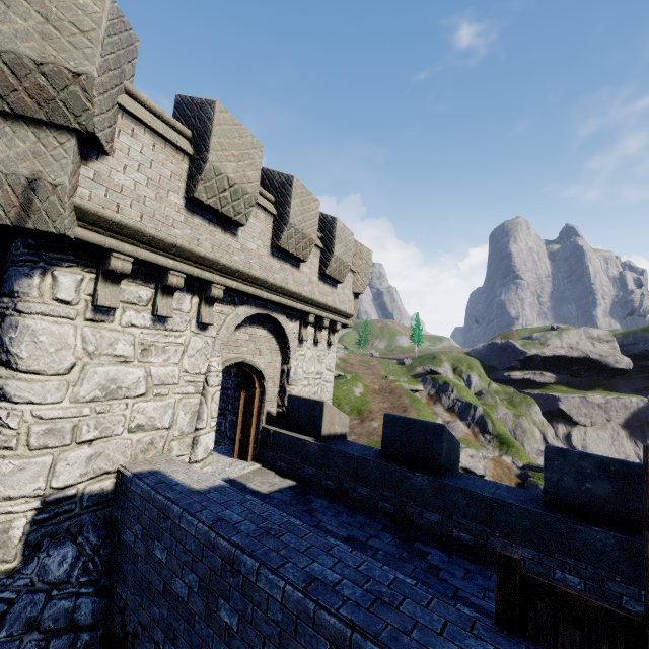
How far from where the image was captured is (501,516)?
17.8ft

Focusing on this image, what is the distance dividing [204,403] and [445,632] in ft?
18.4

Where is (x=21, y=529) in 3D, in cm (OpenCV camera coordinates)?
(-410, 278, 439)

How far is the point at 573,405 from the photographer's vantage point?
60.3 metres

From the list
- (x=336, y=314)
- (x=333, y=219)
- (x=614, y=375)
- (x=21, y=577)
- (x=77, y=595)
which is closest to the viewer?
(x=21, y=577)

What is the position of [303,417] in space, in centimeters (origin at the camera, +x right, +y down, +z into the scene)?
(-55, 247, 864)

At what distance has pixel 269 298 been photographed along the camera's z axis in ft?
27.1

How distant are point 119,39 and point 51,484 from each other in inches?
251

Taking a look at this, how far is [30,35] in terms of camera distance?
12.6 ft

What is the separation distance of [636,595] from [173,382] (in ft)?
25.8

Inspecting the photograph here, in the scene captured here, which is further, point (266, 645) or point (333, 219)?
point (333, 219)

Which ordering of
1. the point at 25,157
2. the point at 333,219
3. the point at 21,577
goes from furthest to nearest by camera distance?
the point at 333,219, the point at 21,577, the point at 25,157

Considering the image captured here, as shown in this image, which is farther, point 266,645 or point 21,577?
point 21,577

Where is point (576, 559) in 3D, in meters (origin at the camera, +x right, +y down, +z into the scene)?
(3.72, 3.46, 4.79)

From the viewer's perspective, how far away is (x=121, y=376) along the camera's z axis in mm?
5477

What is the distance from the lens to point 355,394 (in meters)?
50.2

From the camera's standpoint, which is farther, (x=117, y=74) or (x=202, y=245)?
(x=202, y=245)

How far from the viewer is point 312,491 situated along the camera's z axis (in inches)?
299

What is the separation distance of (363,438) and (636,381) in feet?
216

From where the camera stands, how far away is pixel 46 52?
388 cm

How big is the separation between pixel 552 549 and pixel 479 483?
137 cm

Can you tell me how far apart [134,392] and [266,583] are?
3.96 m

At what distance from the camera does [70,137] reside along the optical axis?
13.7 feet
